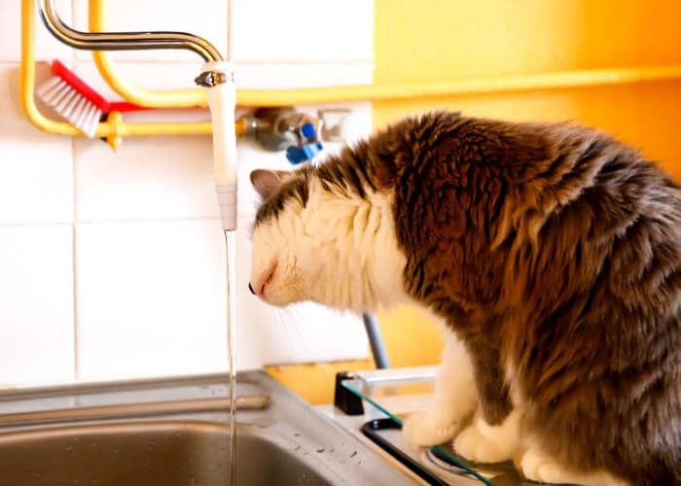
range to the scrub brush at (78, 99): 1.45m
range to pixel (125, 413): 1.44m
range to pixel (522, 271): 1.19m
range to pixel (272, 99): 1.51m
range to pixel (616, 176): 1.20m
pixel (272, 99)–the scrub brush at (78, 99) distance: 0.21m
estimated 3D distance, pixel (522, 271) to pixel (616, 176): 0.12m
